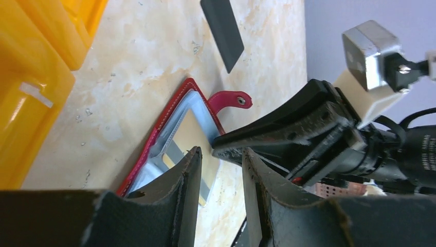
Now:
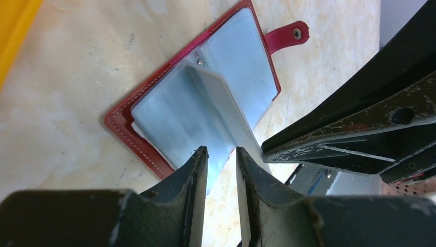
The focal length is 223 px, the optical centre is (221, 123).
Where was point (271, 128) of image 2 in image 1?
[223, 193]
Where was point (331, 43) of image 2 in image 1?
[270, 98]
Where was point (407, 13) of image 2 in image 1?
[326, 57]
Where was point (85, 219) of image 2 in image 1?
on the gripper
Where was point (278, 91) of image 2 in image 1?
hidden
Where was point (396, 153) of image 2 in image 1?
moved
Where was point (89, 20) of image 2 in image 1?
[44, 176]
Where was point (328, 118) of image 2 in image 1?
moved
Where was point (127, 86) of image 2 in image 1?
hidden
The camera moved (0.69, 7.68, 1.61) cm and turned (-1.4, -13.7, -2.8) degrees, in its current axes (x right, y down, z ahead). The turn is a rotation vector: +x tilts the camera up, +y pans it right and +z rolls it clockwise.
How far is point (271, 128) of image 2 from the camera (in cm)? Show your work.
In image 1: (223, 193)
Lens distortion: small
Corrected for the turn = (223, 193) rotated by (1.4, 13.7, 2.8) degrees = (274, 190)
Disparity in y = 190 - 128 = 62 px
Pixels from centre = 190 - 123 = 67 px
Depth = (focal length * move down - pixels from centre * move ahead) / disparity = (223 * 7.68 - 67 * 1.61) / 62 = (1712.64 - 107.87) / 62 = 1604.77 / 62 = 25.9 cm
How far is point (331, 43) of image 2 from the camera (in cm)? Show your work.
In image 1: (270, 98)
Lens distortion: small
Corrected for the turn = (270, 98) rotated by (1.4, 13.7, 2.8) degrees = (332, 94)
Disparity in y = 94 - 43 = 51 px
Pixels from centre = 94 - 123 = -29 px
Depth = (focal length * move down - pixels from centre * move ahead) / disparity = (223 * 7.68 - (-29) * 1.61) / 51 = (1712.64 - (-46.69)) / 51 = 1759.33 / 51 = 34.5 cm
